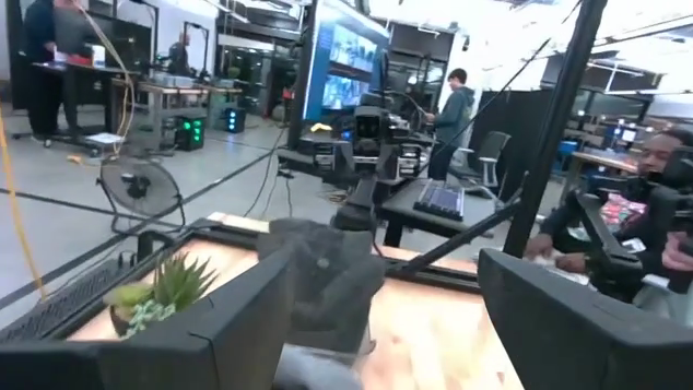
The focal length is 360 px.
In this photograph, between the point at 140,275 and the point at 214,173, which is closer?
the point at 140,275

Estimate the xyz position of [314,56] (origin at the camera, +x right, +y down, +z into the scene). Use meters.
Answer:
(-0.103, -0.444, 1.137)

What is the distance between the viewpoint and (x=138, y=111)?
181.26 inches

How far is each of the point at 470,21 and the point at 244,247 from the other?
5.236 meters

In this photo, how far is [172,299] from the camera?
0.471m

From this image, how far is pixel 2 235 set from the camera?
2.239 m

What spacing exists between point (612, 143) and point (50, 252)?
622.7 cm

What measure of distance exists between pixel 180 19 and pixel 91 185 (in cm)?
313.5

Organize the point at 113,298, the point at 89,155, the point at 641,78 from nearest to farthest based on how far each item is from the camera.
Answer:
the point at 113,298 < the point at 89,155 < the point at 641,78

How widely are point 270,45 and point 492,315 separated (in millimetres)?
6082

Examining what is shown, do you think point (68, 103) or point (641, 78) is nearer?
point (68, 103)

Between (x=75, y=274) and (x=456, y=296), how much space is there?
217.9 centimetres

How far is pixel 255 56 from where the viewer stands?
18.227 feet

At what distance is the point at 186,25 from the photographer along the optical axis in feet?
17.148

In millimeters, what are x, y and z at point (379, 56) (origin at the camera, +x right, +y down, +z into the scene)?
(154, -638, 1629)

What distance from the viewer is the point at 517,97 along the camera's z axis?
186.03 inches

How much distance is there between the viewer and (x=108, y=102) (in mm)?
4366

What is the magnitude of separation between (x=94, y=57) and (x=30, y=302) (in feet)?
10.984

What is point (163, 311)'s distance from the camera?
46.0cm

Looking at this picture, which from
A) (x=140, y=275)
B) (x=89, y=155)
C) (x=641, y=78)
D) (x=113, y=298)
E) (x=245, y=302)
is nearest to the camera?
(x=245, y=302)

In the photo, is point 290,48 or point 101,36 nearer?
point 101,36

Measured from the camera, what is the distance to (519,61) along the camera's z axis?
4.939 meters

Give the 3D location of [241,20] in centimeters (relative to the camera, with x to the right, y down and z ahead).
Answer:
(-160.9, -267.0, 541.9)
